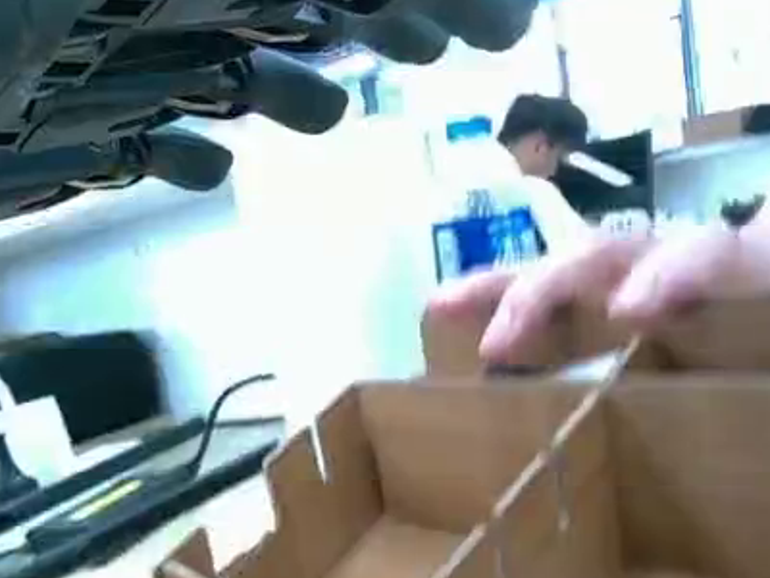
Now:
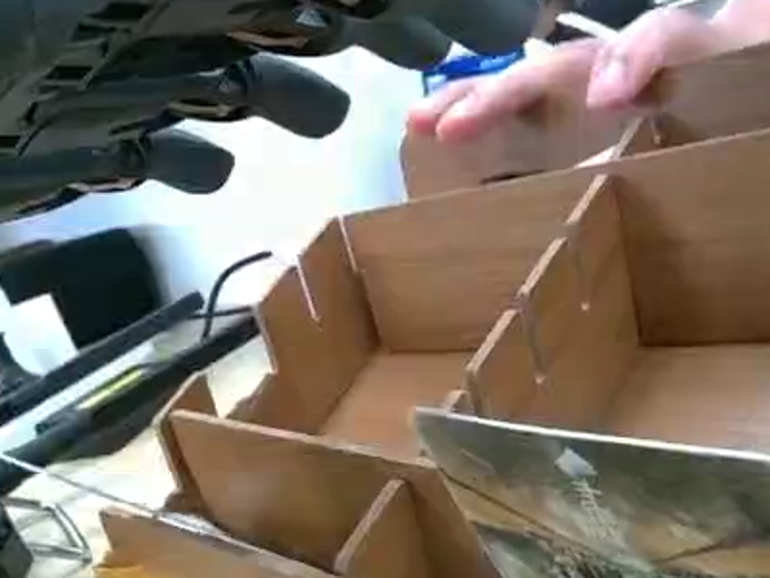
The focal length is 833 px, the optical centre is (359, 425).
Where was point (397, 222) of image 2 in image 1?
[409, 399]
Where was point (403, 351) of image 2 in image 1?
[405, 522]
